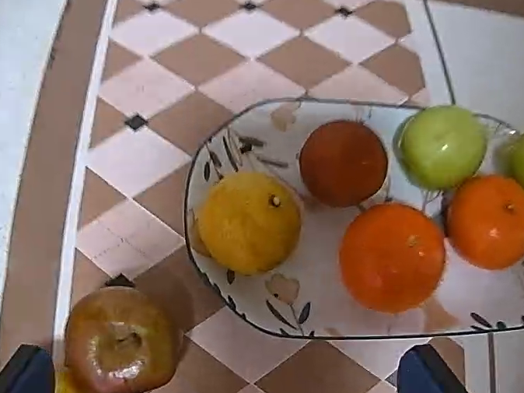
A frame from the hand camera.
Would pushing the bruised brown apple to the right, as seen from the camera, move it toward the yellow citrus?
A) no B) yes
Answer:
B
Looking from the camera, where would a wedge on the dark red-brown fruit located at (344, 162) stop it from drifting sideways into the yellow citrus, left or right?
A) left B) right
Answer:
A
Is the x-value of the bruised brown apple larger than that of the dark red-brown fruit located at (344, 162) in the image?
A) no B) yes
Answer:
A
